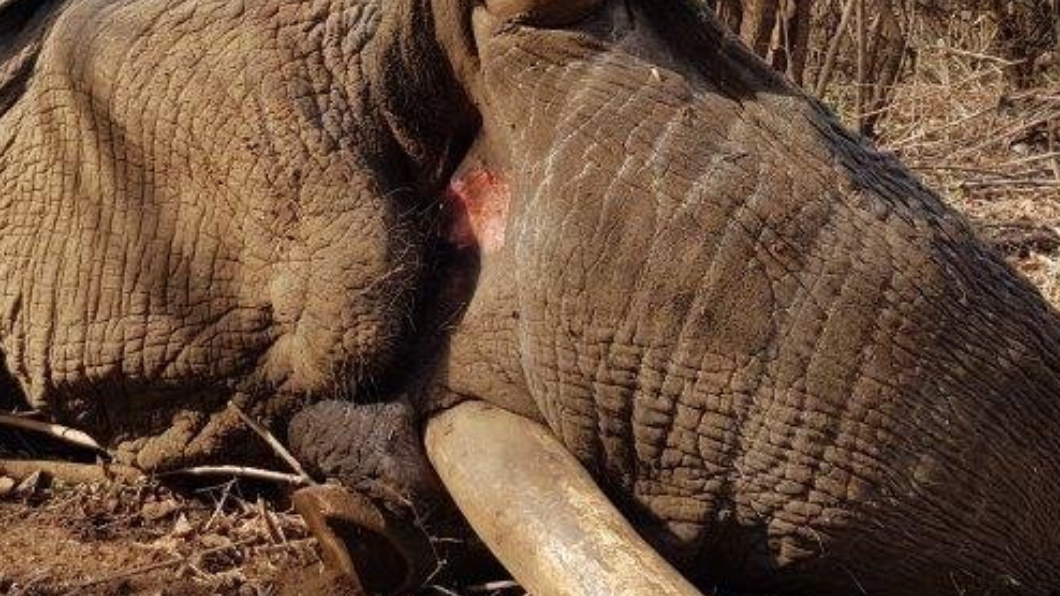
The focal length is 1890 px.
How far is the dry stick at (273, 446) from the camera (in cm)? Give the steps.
Endpoints: (233, 403), (308, 484)
Real size ~ 17.8 cm
Size in pixels = sqrt((308 - 233)**2 + (484 - 403)**2) = 110 px
Distance from the camera = focal length * real size / size in pixels = 1890 * 17.8 / 110 = 305.8 cm
